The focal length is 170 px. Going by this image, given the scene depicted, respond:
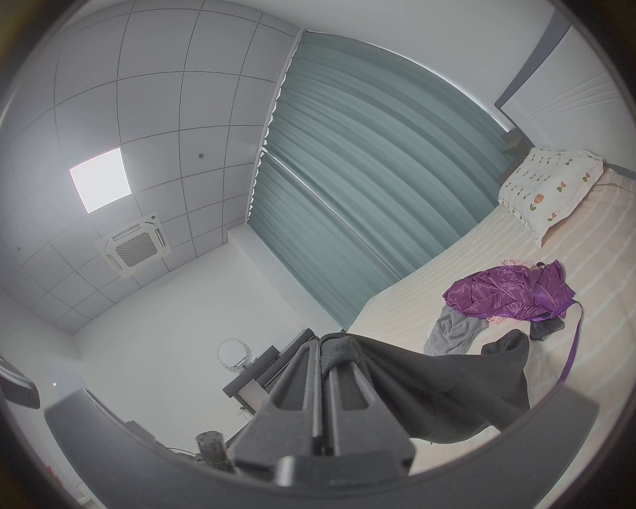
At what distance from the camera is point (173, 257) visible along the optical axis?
2448 mm

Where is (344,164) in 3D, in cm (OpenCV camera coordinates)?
(27.4, -94.0, 167.6)

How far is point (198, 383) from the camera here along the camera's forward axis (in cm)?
192.7

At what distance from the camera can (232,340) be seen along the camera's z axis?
247.4 cm

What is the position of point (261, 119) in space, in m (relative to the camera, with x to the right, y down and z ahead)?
(-0.742, -1.785, 1.859)

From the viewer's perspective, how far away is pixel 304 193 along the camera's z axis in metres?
2.177

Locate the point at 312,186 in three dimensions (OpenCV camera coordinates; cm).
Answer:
(-7.2, -84.5, 204.9)

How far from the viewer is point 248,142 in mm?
2018

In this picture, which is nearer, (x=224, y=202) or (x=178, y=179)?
(x=178, y=179)

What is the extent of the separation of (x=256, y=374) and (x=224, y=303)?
1339mm

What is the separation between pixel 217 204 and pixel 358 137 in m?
2.278

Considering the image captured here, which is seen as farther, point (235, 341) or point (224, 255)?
point (224, 255)

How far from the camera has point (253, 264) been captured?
3.038 metres

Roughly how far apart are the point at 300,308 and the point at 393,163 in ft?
8.357

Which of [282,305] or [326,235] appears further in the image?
[282,305]

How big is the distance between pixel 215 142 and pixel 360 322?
2.549m

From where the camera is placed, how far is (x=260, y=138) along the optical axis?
2108 millimetres

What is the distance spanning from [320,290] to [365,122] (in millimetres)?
2441

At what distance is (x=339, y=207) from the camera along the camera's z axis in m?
1.952

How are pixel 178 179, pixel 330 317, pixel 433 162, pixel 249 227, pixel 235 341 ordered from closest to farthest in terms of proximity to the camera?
pixel 433 162, pixel 178 179, pixel 235 341, pixel 330 317, pixel 249 227

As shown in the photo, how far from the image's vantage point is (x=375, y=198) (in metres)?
1.649

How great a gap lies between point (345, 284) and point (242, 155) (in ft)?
7.813

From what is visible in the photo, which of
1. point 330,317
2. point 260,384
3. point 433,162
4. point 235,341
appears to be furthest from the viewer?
point 330,317
